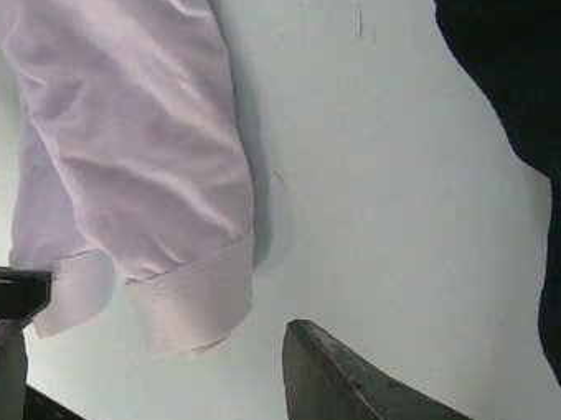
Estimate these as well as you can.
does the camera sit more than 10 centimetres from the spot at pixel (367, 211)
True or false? True.
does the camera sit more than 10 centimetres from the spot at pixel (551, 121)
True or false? True.
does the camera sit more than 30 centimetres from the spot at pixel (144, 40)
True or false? False.
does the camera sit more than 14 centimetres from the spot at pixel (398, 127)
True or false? True.
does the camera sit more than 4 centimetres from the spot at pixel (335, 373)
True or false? True.
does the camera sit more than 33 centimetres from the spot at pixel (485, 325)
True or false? False.
